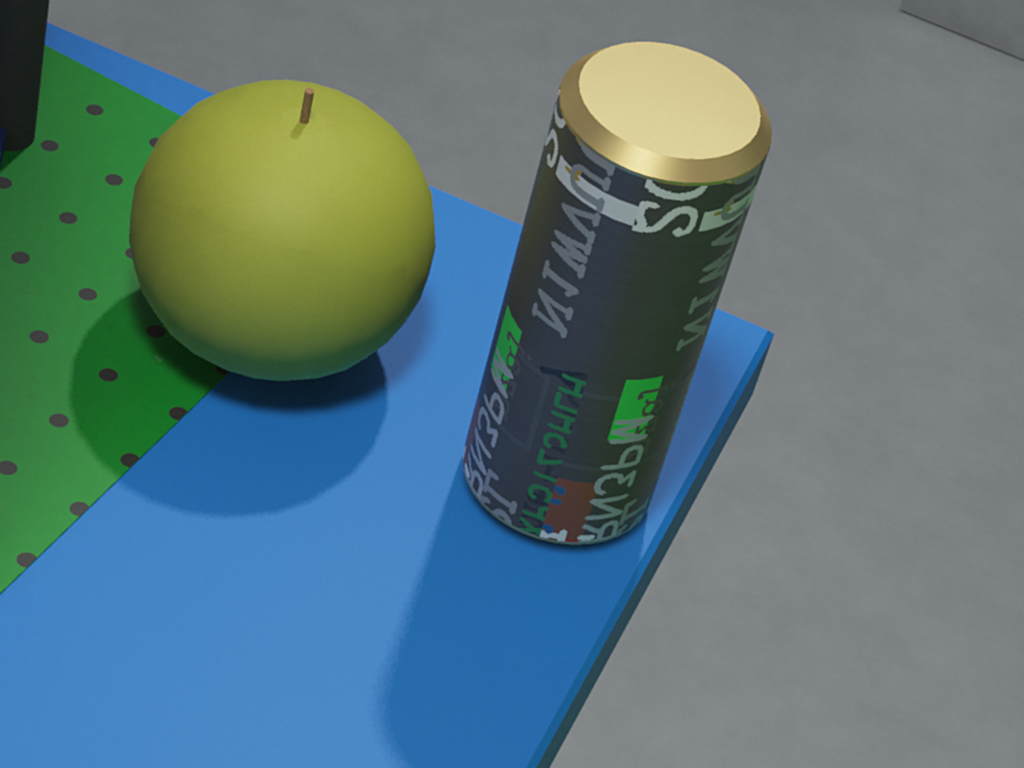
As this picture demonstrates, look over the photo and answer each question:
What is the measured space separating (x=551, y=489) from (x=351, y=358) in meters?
0.066

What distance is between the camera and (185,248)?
72.5 cm

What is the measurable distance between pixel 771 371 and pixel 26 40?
1440 mm

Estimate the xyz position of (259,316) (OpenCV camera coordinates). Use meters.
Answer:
(-0.065, -0.018, 0.725)

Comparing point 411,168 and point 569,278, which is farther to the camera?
point 411,168

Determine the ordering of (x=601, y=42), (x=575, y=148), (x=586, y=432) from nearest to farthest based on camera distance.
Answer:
(x=575, y=148), (x=586, y=432), (x=601, y=42)

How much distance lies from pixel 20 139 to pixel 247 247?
13.0 cm

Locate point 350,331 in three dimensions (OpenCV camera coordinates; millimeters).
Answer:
(-43, -14, 736)

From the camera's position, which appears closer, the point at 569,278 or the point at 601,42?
the point at 569,278

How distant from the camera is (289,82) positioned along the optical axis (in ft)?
2.469

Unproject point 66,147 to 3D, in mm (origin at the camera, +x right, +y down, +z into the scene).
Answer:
(-132, -70, 826)

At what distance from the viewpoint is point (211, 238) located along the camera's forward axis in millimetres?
721

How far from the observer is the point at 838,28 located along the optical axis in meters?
2.554

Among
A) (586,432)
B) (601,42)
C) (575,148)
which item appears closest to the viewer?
(575,148)

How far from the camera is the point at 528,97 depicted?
238.4 cm

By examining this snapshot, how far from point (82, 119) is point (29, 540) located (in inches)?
6.81

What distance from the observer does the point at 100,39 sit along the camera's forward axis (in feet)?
7.623

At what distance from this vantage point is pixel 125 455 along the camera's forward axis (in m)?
0.739

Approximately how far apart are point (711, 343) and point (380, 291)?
12.8cm

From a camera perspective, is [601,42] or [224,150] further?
[601,42]

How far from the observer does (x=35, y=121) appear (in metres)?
0.819

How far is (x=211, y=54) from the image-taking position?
92.08 inches

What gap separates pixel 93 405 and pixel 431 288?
114 mm
